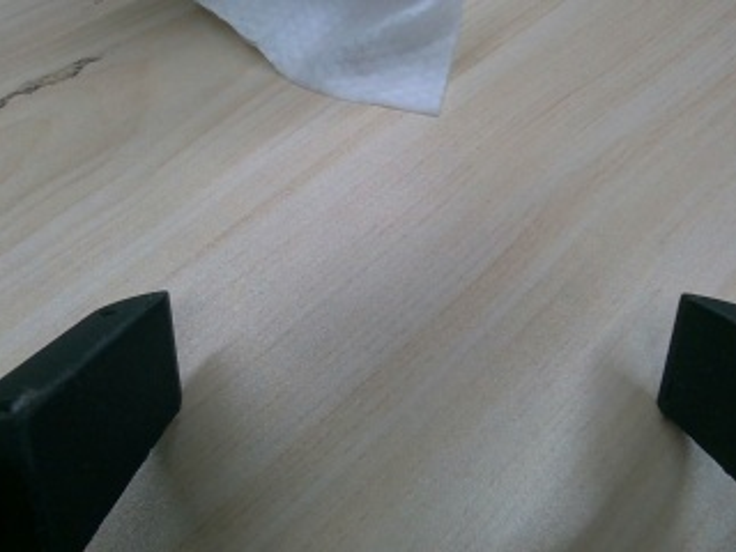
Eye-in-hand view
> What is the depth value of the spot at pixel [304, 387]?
3.8 inches.
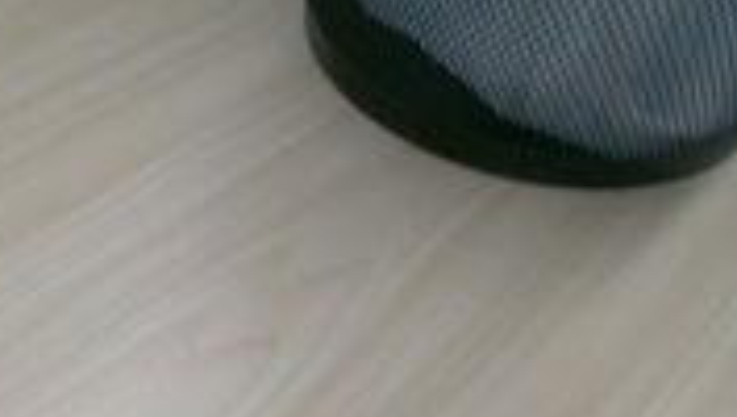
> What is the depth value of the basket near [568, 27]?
11.1 inches.
